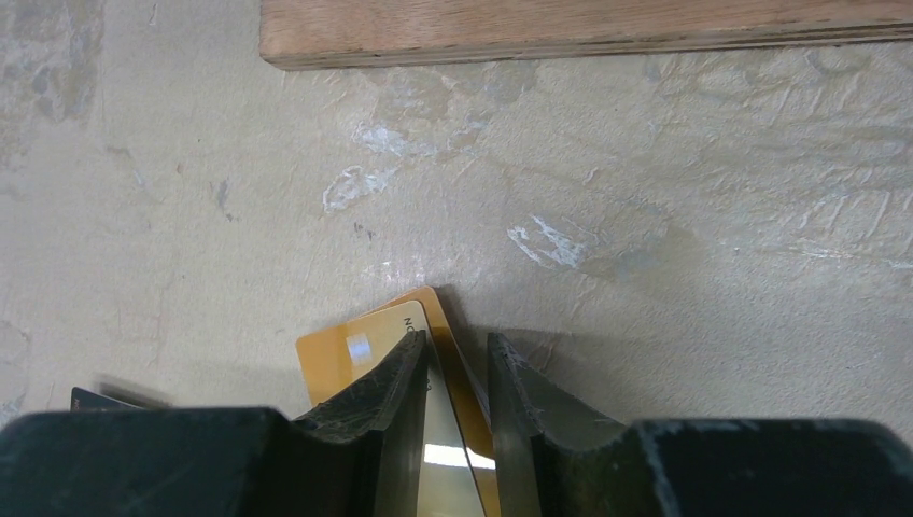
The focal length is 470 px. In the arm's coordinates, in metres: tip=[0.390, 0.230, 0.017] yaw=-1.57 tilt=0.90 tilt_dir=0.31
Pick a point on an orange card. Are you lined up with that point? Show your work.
Orange card: at (346, 357)
Going straight down, the gripper lands at: (463, 346)
Error right in the picture: about -0.042 m
Error up in the picture: about -0.005 m
Picture right, in the arm's axes = (cos(yaw), sin(yaw)) = (cos(-1.57), sin(-1.57)) = (0.001, -1.000)
Picture up, in the arm's axes = (-sin(yaw), cos(yaw)) = (1.000, 0.001)
Move = error right * picture right + error up * picture up = -0.042 * (0.001, -1.000) + (-0.005) * (1.000, 0.001) = (-0.005, 0.042) m
Goal = tip + move = (0.390, 0.230) + (-0.005, 0.042) = (0.385, 0.272) m
Length of the move = sqrt((-0.005)^2 + 0.042^2) = 0.042 m
Lined up (within 0.02 m)? 0.042 >= 0.02, so no
